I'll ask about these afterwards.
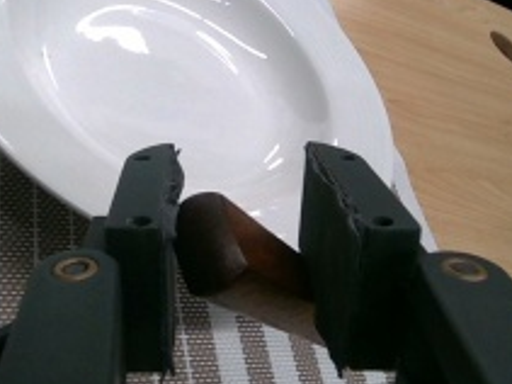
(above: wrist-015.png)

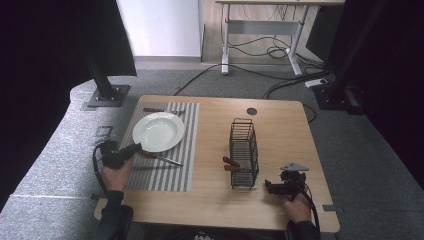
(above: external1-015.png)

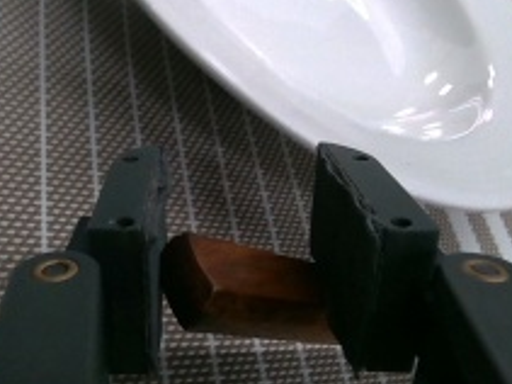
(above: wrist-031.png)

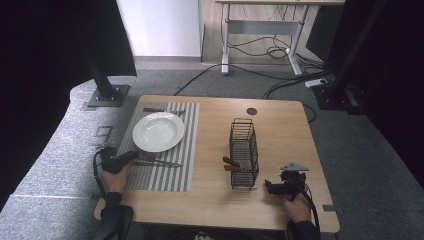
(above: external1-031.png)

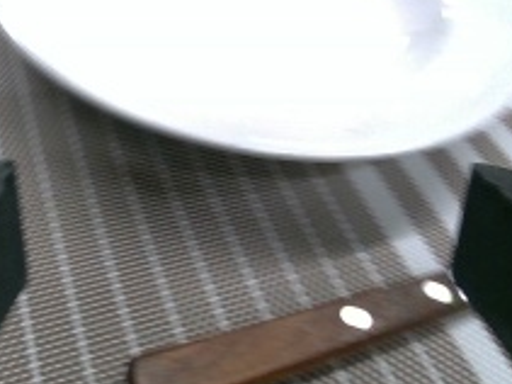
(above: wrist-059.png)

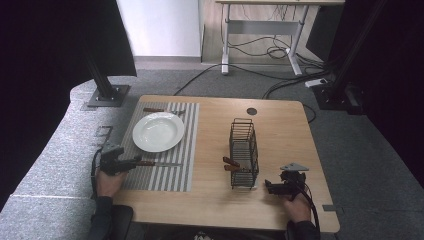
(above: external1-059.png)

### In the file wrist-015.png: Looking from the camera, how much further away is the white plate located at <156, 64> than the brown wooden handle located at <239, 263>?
153 mm.

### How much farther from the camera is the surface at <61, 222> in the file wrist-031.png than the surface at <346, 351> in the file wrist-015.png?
27 mm.

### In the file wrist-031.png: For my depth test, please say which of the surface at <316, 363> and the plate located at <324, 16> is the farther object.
The plate located at <324, 16>.

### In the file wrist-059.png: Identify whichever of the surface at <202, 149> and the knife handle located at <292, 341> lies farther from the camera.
The surface at <202, 149>.

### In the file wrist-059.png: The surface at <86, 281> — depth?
146 mm.

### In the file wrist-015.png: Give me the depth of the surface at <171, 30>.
264 mm.

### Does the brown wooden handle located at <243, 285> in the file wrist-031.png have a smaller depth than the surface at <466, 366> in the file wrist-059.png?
Yep.

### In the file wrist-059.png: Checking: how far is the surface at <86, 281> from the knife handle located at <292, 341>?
60 mm.

